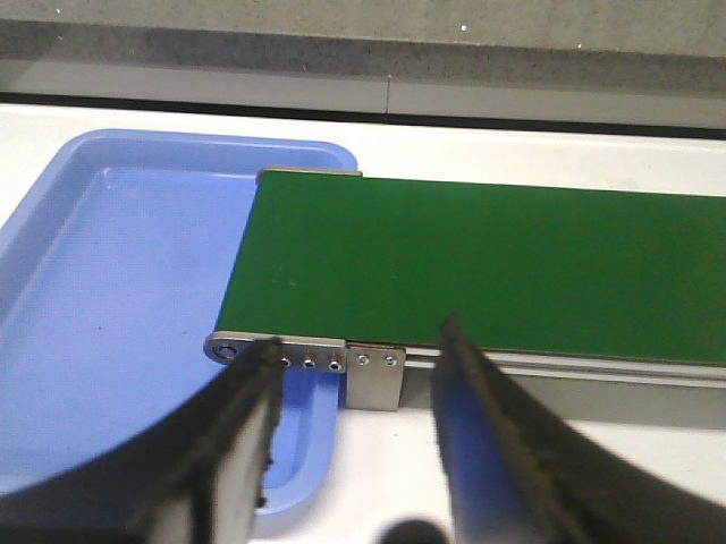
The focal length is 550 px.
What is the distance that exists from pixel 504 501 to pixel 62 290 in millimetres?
412

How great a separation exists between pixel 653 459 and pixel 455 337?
0.300m

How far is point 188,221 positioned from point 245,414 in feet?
1.316

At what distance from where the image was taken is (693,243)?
14.93 inches

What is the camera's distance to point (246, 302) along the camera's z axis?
332 mm

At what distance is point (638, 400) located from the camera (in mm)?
372

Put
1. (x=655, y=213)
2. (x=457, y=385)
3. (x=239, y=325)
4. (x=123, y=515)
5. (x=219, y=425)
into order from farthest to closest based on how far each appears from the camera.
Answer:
(x=655, y=213), (x=239, y=325), (x=457, y=385), (x=219, y=425), (x=123, y=515)

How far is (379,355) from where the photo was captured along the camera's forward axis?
316mm

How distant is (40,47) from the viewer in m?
0.543

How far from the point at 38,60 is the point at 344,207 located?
1.252ft

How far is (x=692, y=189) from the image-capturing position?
0.521 m

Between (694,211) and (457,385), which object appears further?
(694,211)

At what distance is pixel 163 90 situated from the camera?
0.579 meters

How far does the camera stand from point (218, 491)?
0.081m

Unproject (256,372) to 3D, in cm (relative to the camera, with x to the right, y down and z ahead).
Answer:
(-2.0, 2.3, 10.3)

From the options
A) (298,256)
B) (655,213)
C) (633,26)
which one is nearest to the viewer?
(298,256)

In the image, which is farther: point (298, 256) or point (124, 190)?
point (124, 190)

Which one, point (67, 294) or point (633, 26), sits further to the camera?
point (633, 26)

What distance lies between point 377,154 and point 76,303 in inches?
11.69

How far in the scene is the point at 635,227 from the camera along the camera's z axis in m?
0.390

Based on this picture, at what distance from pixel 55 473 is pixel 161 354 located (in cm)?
9.1

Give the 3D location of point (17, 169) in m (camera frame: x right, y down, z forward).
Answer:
(-0.315, -0.070, 0.510)

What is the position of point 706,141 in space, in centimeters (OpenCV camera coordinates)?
(35.3, -10.9, 57.9)
